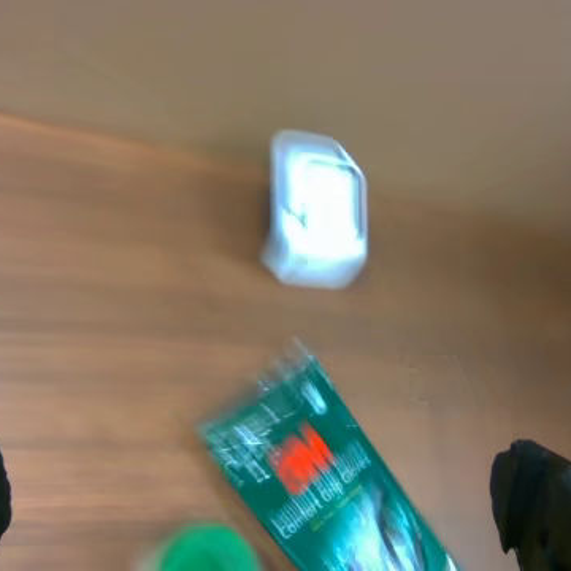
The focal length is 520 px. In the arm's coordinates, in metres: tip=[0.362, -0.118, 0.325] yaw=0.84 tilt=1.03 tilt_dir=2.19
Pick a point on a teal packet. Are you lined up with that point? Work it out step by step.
Teal packet: at (294, 454)
Where the gripper would land if lowered vertically: (91, 558)
Gap right in the image ≈ 0.154 m
Gap up in the image ≈ 0.084 m
Image right, in the arm's axes = (cos(yaw), sin(yaw)) = (cos(0.84), sin(0.84)) = (0.667, 0.745)
Image up, in the arm's axes = (-sin(yaw), cos(yaw)) = (-0.745, 0.667)
Move = gap right × image right + gap up × image up = 0.154 × (0.667, 0.745) + 0.084 × (-0.745, 0.667) = (0.040, 0.171) m
New position = tip + move = (0.362, -0.118) + (0.040, 0.171) = (0.402, 0.053) m
Distance to move = √(0.040² + 0.171²) = 0.176 m
Lined up (within 0.02 m)? 0.176 ≥ 0.02, so no
